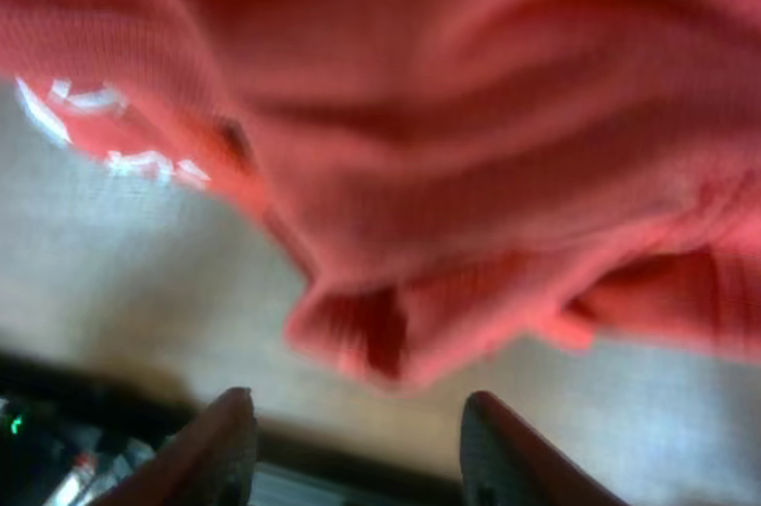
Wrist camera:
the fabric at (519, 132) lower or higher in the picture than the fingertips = higher
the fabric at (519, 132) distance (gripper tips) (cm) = 6.1
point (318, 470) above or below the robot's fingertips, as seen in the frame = below
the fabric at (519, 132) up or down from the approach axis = up
